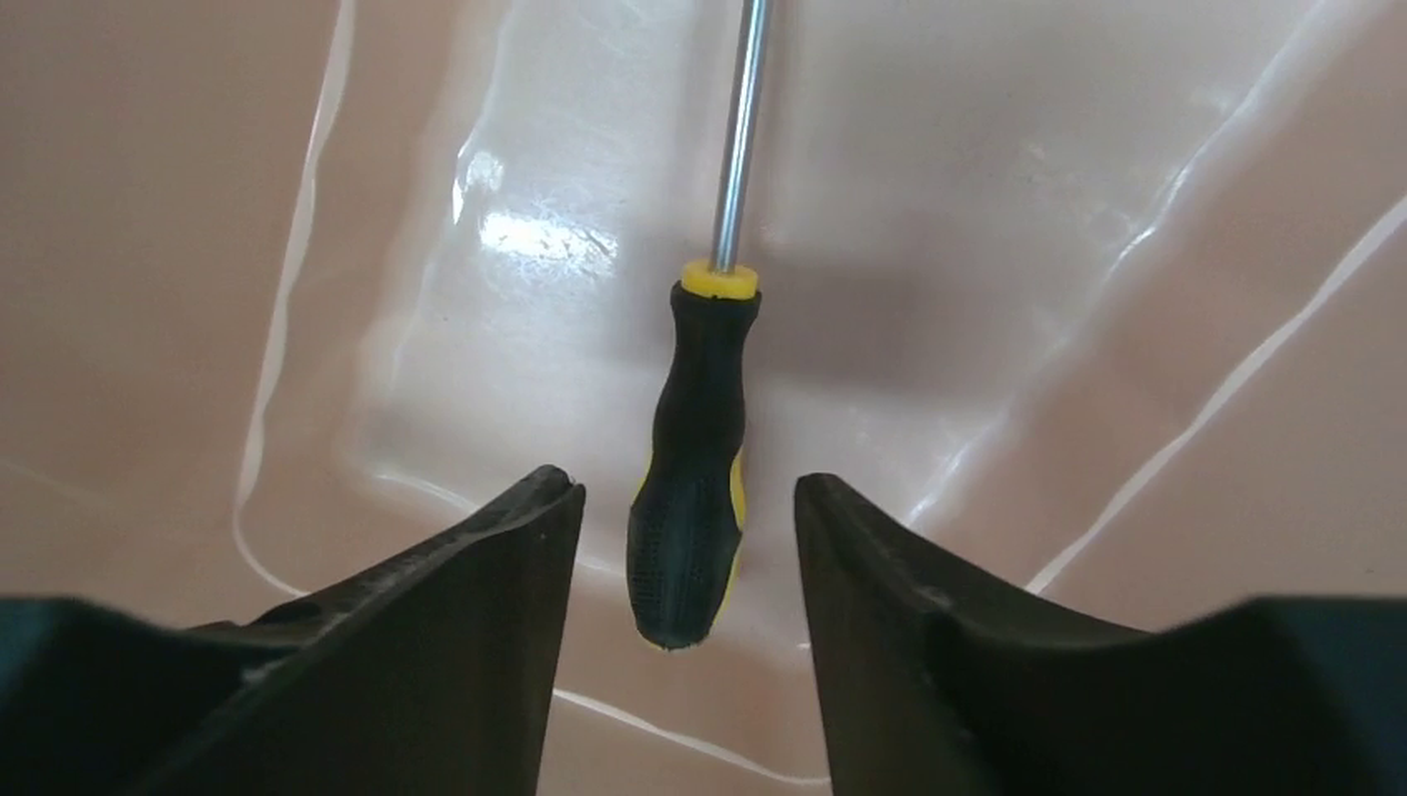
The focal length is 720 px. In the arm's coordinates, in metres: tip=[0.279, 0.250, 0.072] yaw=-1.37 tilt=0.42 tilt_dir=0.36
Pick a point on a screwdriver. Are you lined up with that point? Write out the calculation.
Screwdriver: at (691, 506)
Where the gripper would land: (692, 441)
Error right in the picture ≈ 0.000 m
Error up in the picture ≈ -0.013 m
Picture right, in the arm's axes = (cos(yaw), sin(yaw)) = (cos(-1.37), sin(-1.37)) = (0.199, -0.980)
Picture up, in the arm's axes = (-sin(yaw), cos(yaw)) = (0.980, 0.199)
Move = error right * picture right + error up * picture up = 0.000 * (0.199, -0.980) + (-0.013) * (0.980, 0.199) = (-0.013, -0.003) m
New position = tip + move = (0.279, 0.250) + (-0.013, -0.003) = (0.266, 0.247) m
Length of the move = sqrt((-0.013)^2 + (-0.003)^2) = 0.013 m
Lined up (within 0.02 m)? 0.013 < 0.02, so yes
